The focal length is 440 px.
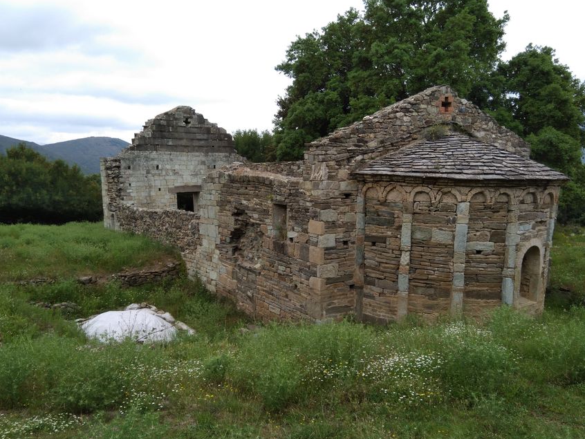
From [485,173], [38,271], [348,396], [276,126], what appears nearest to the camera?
[348,396]

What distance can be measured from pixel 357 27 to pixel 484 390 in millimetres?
18352

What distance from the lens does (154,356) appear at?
5.81 meters

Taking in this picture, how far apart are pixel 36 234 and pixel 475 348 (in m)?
13.1

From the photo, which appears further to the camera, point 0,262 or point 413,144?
point 0,262

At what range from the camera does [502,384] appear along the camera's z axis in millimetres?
4769

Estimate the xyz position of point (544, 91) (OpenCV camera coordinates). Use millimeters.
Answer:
(9620, -4880, 16958)

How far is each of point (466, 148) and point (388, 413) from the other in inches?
210

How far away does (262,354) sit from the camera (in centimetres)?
562

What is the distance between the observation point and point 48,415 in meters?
4.51

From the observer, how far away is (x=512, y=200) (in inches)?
298

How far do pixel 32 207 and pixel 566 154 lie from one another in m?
23.1

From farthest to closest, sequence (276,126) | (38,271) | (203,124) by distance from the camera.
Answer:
(276,126) > (203,124) > (38,271)

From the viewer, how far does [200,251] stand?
12277mm

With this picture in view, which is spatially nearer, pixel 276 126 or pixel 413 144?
pixel 413 144

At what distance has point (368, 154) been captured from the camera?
28.1ft

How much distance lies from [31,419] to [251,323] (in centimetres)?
596

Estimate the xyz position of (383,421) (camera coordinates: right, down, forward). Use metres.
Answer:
(0.92, 2.04, 4.43)

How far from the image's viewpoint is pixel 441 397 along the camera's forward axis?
4.70 m

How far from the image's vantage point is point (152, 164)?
54.1 feet

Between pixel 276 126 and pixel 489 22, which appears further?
pixel 276 126

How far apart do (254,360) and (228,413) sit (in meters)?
0.86

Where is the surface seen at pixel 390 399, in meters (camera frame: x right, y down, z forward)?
(1.06, 1.96, 4.78)
